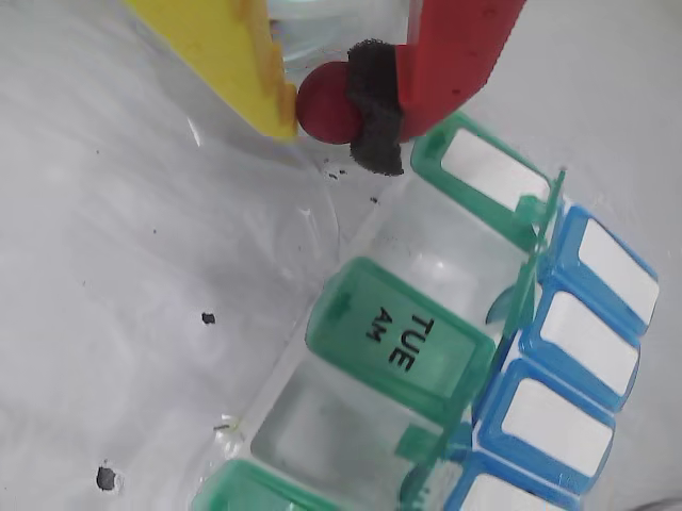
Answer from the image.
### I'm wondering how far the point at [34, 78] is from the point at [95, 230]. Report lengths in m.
~0.085 m

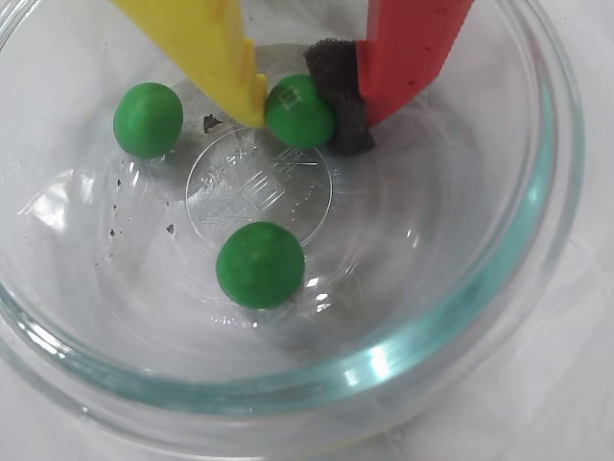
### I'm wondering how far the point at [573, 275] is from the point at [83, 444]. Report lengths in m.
~0.250 m

